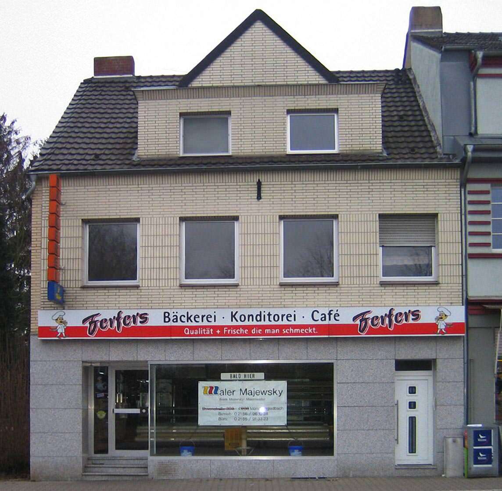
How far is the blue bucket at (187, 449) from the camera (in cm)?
1510.9
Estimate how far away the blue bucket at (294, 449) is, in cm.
1496.5
